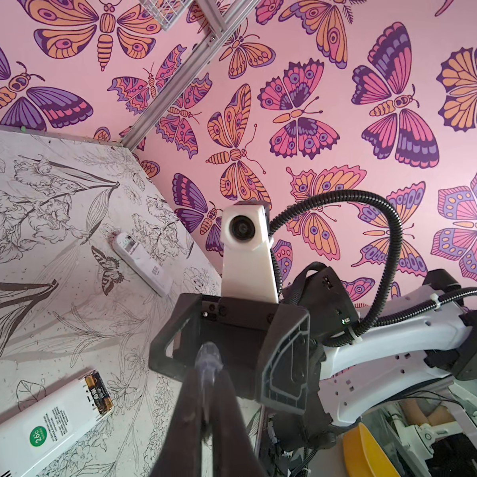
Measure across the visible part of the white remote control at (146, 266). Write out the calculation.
Real span: about 14.7 cm
Opposite edges: (116, 236), (170, 289)
Span in pixels = sqrt((170 - 116)^2 + (289 - 236)^2) = 76 px
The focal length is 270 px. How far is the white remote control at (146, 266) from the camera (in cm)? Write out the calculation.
Depth = focal length * real span / span in pixels = 270 * 14.7 / 76 = 52.2 cm
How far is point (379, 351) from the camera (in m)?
0.322
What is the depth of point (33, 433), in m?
0.258
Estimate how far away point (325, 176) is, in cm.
71.8
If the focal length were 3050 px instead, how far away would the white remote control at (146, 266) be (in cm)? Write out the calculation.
Depth = focal length * real span / span in pixels = 3050 * 14.7 / 76 = 589.9 cm
